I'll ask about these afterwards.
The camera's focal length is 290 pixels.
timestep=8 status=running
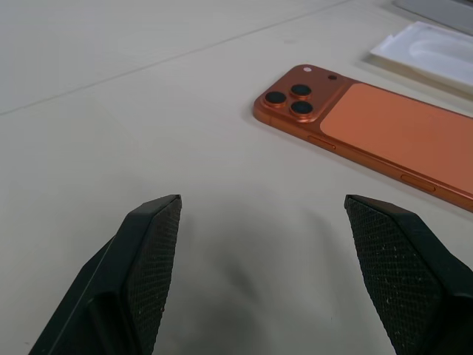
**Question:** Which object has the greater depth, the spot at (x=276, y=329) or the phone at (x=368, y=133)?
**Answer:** the phone at (x=368, y=133)

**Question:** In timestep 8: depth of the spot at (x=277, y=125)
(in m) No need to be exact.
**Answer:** approximately 0.18 meters

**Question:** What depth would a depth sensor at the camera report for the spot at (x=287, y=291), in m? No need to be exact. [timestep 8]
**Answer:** approximately 0.11 meters

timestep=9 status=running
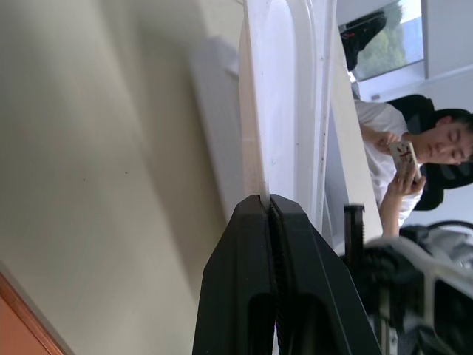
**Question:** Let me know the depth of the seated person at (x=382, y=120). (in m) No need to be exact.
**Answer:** approximately 1.13 meters

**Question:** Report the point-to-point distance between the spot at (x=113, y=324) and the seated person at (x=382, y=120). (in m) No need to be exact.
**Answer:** approximately 1.22 meters

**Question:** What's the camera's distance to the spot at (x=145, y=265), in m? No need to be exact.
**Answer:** approximately 0.14 meters

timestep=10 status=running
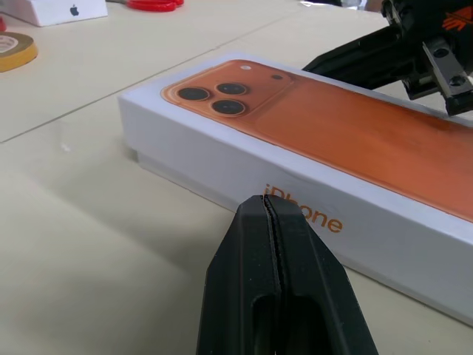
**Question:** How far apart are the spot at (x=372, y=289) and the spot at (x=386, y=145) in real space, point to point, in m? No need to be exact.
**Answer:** approximately 0.06 meters

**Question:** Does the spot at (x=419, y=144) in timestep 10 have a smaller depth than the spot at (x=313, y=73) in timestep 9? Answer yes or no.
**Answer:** yes

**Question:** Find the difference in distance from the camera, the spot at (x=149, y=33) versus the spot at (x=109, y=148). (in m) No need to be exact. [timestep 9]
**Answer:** approximately 0.03 meters

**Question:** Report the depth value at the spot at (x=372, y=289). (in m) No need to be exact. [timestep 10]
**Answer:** approximately 0.11 meters

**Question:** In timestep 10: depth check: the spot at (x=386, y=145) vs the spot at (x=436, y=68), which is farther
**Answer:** the spot at (x=436, y=68)

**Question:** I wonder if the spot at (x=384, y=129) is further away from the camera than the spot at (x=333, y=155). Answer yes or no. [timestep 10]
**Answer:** yes

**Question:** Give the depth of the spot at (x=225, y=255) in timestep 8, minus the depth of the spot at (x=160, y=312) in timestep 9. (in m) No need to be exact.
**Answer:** -0.02 meters

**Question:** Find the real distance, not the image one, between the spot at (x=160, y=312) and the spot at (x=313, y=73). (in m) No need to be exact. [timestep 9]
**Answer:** approximately 0.15 meters

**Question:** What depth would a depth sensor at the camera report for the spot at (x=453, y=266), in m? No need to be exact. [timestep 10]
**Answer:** approximately 0.09 meters

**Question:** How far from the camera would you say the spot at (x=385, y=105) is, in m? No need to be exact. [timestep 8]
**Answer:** approximately 0.19 meters

